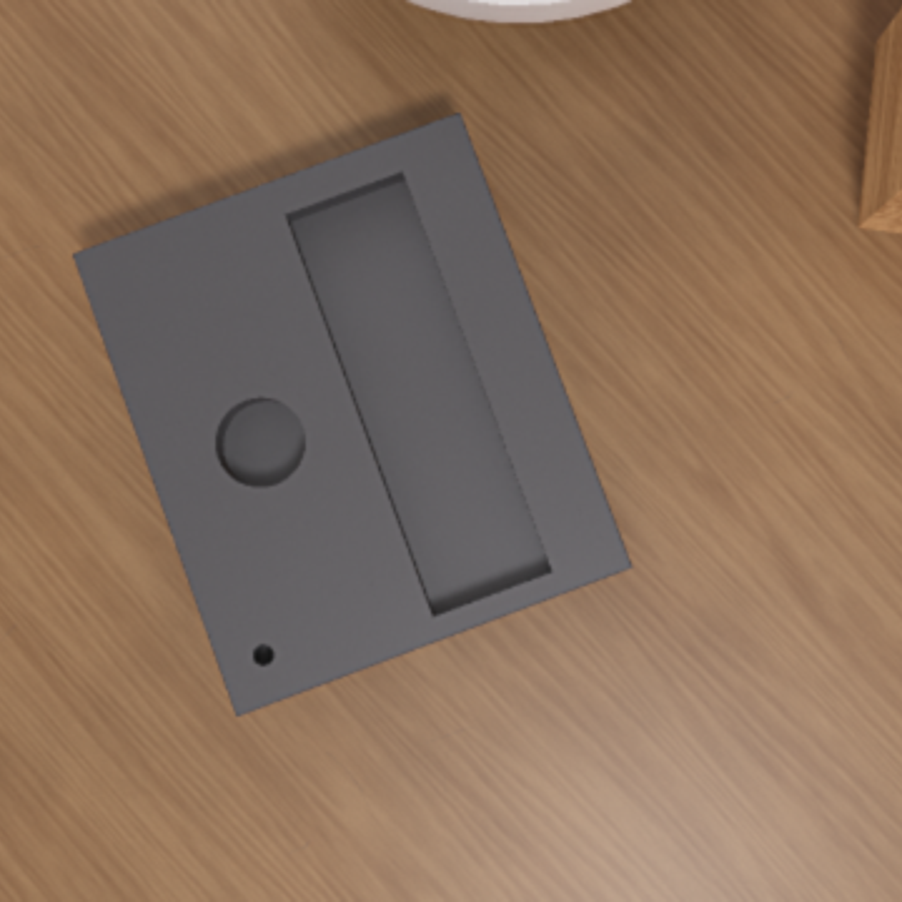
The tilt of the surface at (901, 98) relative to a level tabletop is 90°.
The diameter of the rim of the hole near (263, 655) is 0.5 cm.
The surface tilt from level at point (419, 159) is 0°.
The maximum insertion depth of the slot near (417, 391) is 0.7 cm.
